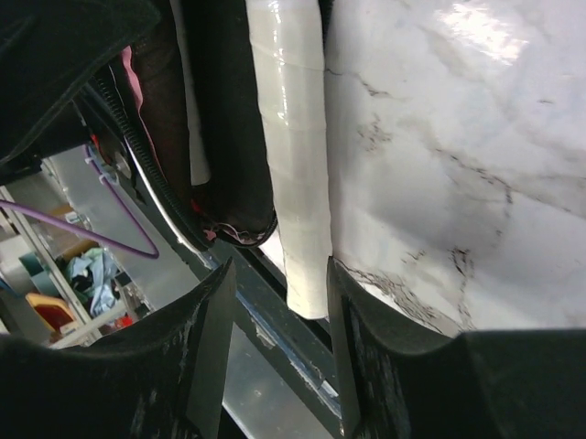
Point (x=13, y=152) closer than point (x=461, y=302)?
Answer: Yes.
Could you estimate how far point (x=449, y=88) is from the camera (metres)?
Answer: It's about 0.113 metres away.
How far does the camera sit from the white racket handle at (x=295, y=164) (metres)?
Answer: It's about 0.149 metres away.
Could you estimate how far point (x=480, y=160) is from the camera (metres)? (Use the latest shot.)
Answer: Maybe 0.118 metres.
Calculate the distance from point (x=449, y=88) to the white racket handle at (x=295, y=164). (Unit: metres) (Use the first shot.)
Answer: Best guess: 0.064 metres.
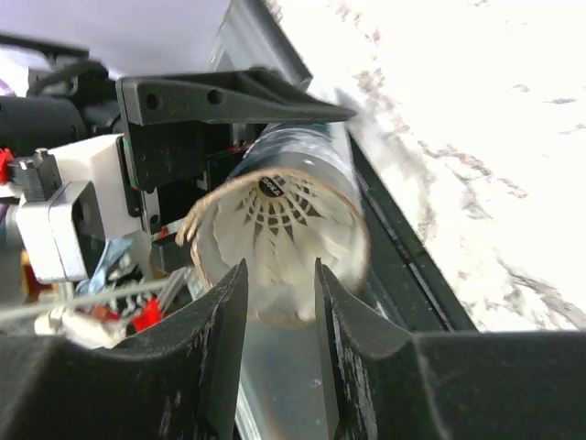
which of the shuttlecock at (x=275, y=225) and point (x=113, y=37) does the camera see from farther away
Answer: I'd go with point (x=113, y=37).
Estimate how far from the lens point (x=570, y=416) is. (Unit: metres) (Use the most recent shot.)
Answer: That's 0.029 metres.
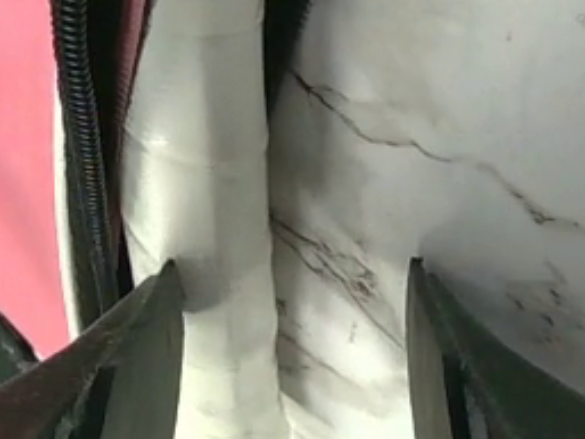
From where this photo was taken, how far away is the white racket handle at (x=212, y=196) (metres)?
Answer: That's 0.141 metres.
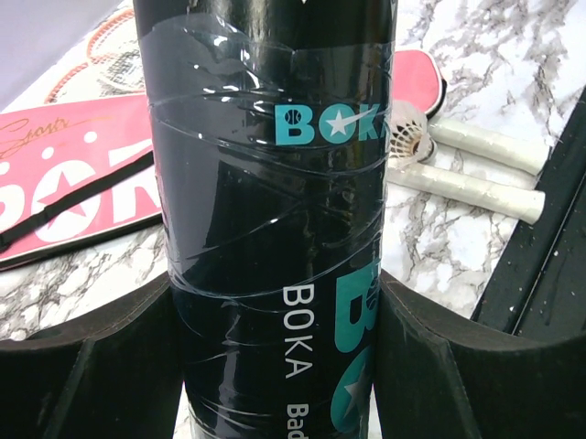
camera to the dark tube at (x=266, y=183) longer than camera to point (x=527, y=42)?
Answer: No.
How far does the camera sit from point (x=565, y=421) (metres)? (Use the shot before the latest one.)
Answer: Its depth is about 0.085 metres.
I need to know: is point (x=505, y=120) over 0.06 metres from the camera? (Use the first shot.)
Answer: Yes.
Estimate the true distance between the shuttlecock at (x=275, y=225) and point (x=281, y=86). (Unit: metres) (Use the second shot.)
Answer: Close to 0.111 metres.
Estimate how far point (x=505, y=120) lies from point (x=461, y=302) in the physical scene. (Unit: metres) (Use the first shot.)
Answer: I'd say 0.081 metres.
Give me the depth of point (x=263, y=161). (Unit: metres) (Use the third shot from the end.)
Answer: It's about 0.142 metres away.
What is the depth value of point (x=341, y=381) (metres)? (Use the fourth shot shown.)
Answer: Approximately 0.101 metres.
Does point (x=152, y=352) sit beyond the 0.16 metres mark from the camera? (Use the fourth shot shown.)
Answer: No.
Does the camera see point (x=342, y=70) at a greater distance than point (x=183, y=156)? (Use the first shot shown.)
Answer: No.
